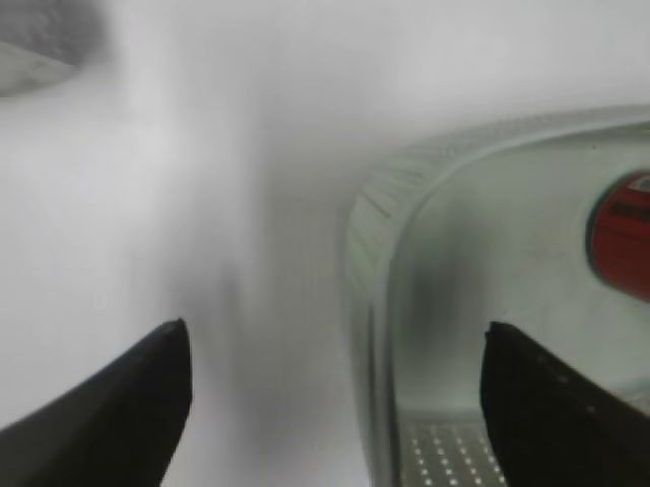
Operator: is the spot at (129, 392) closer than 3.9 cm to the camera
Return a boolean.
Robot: False
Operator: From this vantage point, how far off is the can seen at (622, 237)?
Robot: 18.8 cm.
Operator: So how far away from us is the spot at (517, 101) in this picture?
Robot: 19.1 cm.
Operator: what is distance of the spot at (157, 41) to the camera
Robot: 16.7 cm.
